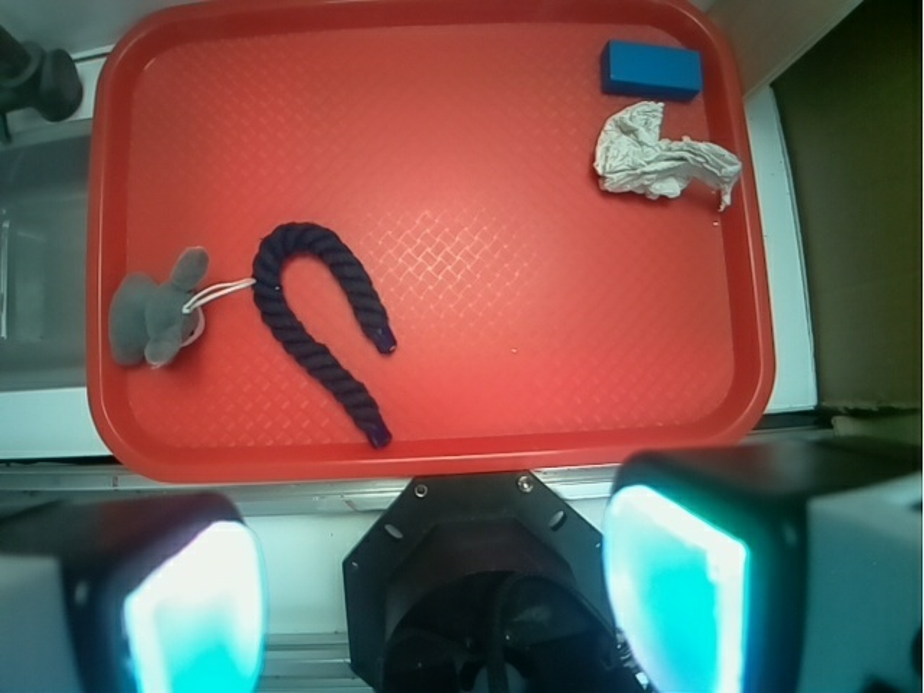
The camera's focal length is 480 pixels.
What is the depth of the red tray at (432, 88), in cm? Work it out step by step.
True span ≈ 41.5 cm
Opposite edges: (88, 244), (759, 229)
Apparent span = √((759 − 88)² + (244 − 229)²) = 671 px
Depth = focal length × true span ÷ apparent span = 480 × 41.5 ÷ 671 = 29.7 cm
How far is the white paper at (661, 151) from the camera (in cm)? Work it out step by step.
True span ≈ 8.4 cm
Opposite edges: (598, 141), (742, 164)
Apparent span = √((742 − 598)² + (164 − 141)²) = 146 px
Depth = focal length × true span ÷ apparent span = 480 × 8.4 ÷ 146 = 27.6 cm
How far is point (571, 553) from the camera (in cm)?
26.1
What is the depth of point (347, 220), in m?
0.30
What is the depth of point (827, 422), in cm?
29.3
